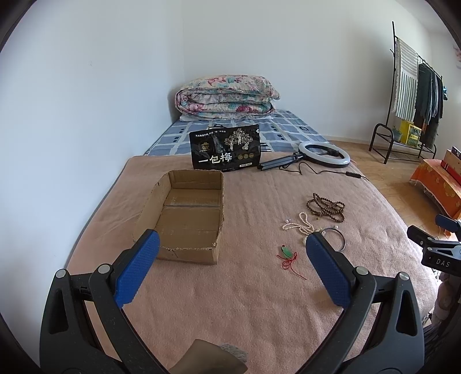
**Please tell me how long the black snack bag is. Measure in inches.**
9.2

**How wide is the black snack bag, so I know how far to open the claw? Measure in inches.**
5.8

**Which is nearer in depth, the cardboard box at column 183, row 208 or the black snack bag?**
cardboard box

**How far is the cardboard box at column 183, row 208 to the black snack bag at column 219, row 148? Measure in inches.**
9.2

